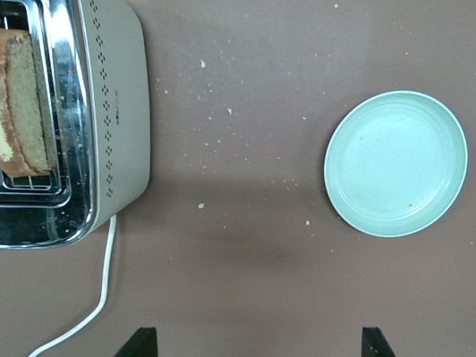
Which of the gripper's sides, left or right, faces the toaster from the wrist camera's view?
Left.

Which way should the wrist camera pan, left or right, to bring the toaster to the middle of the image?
Left.

